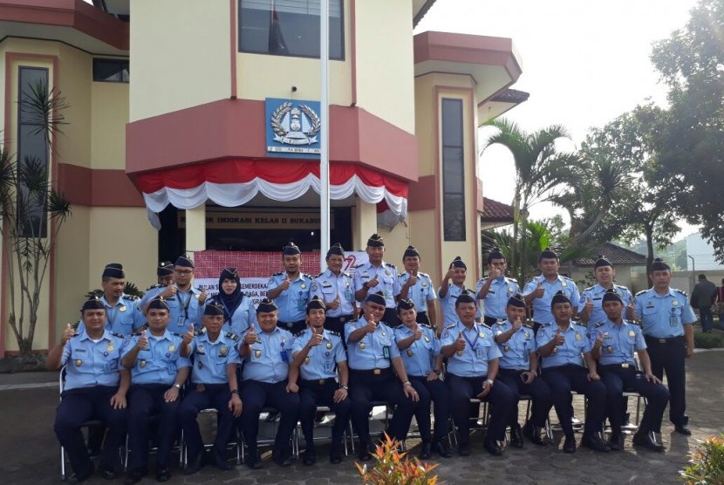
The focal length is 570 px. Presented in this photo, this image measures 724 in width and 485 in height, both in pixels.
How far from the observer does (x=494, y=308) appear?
632 centimetres

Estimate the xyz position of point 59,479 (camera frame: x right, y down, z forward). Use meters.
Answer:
(-2.40, 1.88, 4.54)

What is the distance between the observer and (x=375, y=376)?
511cm

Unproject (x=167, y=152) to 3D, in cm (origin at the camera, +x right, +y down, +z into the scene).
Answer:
(-279, -129, 820)

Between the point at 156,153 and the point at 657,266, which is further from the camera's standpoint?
the point at 156,153

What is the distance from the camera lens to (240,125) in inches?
312

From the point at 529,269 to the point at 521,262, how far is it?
44 centimetres

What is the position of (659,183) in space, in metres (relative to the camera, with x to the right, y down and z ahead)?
(7.66, -1.52, 14.77)

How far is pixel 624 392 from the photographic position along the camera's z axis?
207 inches

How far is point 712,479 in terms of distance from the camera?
9.12ft

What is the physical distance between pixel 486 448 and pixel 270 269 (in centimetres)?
363

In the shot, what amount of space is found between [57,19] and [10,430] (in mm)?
6941

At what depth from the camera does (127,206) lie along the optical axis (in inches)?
425

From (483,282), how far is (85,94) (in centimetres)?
853

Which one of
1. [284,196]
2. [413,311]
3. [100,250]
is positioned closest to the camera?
[413,311]

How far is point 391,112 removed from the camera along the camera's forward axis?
9086 millimetres

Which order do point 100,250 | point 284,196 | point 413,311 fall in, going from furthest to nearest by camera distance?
point 100,250, point 284,196, point 413,311

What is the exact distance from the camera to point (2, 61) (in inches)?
396

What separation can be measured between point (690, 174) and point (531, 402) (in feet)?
34.2

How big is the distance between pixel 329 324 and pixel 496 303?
6.22ft

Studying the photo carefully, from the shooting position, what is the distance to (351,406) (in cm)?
485

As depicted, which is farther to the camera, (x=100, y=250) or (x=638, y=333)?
(x=100, y=250)

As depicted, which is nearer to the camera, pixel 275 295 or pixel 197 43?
pixel 275 295
